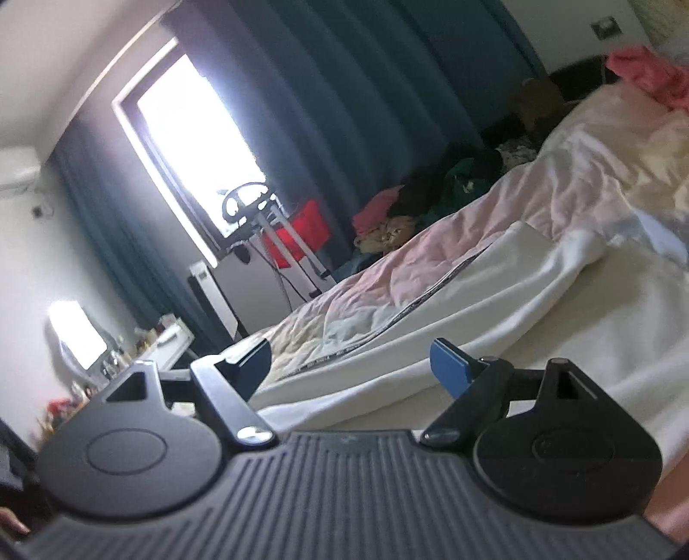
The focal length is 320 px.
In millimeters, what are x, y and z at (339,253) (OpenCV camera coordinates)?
(-60, -80, 1643)

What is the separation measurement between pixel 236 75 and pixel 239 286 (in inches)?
50.03

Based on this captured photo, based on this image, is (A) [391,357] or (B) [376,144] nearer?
(A) [391,357]

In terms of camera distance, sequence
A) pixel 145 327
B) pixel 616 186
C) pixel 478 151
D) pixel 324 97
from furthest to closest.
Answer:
pixel 145 327
pixel 324 97
pixel 478 151
pixel 616 186

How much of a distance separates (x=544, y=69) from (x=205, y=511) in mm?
2125

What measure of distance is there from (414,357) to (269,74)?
168.8cm

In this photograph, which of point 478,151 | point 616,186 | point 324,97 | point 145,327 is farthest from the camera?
point 145,327

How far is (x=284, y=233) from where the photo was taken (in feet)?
4.539

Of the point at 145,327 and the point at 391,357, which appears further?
the point at 145,327

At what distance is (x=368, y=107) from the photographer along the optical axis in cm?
151.6

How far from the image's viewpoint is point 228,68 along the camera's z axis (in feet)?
4.814

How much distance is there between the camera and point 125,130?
1656 millimetres

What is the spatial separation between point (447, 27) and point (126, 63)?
213.5 cm

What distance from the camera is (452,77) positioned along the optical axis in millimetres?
1429

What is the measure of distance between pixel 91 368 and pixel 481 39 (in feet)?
9.658

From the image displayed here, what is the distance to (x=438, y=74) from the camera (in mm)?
1412

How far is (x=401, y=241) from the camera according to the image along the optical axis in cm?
126.2

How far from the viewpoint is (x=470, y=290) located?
17.23 inches

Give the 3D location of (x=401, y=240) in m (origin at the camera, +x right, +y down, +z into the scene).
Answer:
(0.200, -0.117, 1.262)

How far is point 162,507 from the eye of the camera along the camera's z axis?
0.033m

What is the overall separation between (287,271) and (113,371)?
124.5cm

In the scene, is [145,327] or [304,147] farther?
[145,327]

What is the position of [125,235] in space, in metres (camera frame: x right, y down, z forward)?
(-1.543, -0.231, 1.797)
